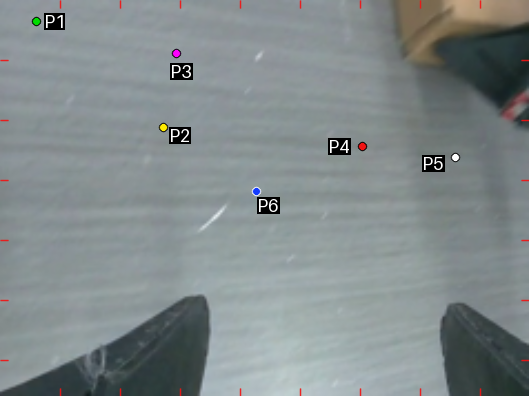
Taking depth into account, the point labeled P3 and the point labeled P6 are 4.1 in apart.
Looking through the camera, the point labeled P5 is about 17.8 in away.
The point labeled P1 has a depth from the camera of 13.6 in.
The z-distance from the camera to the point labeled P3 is 14.7 in.
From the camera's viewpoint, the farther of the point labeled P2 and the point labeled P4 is the point labeled P4.
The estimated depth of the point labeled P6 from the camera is 14.9 in.
